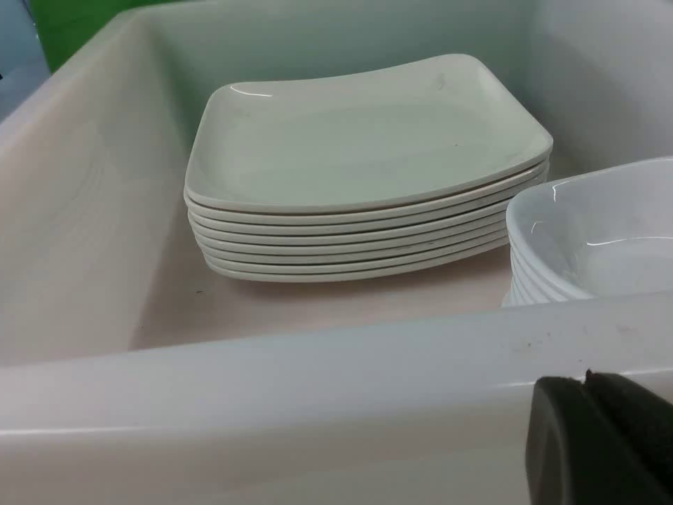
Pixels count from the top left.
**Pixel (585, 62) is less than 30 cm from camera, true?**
no

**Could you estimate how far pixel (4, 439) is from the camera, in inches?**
5.5 in

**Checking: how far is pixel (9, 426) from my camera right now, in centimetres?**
14.1 cm

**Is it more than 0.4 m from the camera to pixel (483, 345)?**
no

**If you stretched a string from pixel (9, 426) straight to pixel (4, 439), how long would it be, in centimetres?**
0.3 cm

